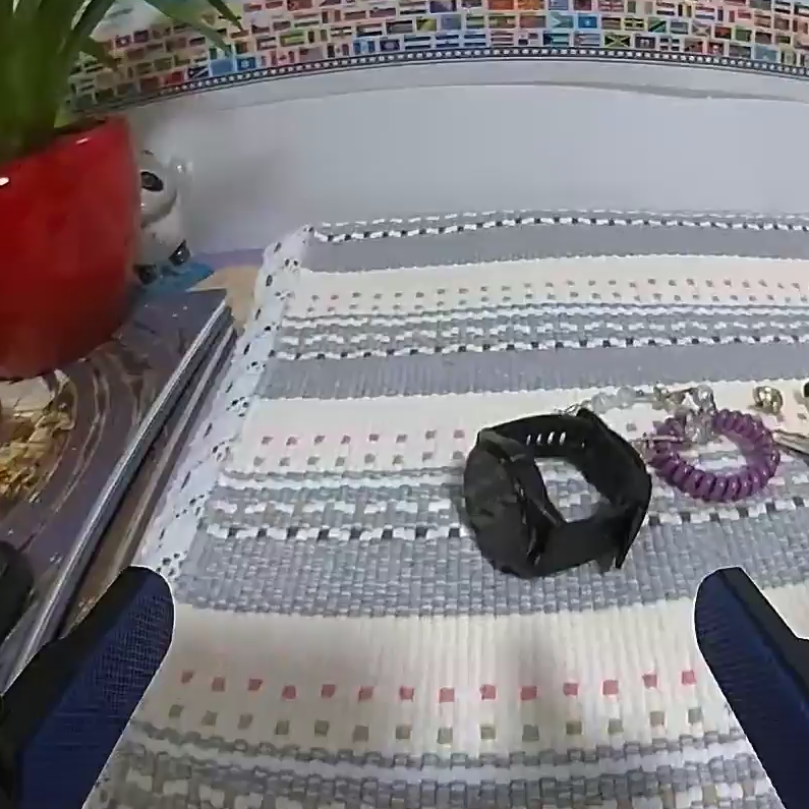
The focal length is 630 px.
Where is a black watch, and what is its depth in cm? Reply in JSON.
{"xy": [523, 535], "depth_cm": 19.8}
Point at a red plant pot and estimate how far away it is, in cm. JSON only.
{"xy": [14, 259], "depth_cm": 23.8}
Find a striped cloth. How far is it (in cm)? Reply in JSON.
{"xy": [410, 764], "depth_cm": 16.2}
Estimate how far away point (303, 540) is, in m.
0.235
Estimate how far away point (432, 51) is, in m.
0.375
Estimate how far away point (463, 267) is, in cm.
39.0
